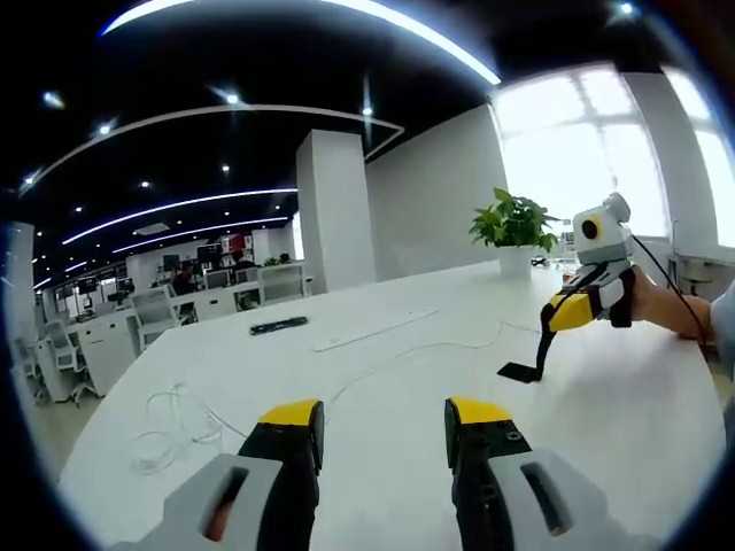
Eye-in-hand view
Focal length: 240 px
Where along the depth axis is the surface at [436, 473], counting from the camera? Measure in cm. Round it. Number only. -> 13
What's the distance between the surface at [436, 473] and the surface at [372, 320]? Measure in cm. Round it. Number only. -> 41
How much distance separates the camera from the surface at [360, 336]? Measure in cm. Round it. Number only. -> 44
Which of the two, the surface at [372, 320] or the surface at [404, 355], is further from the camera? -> surface at [372, 320]
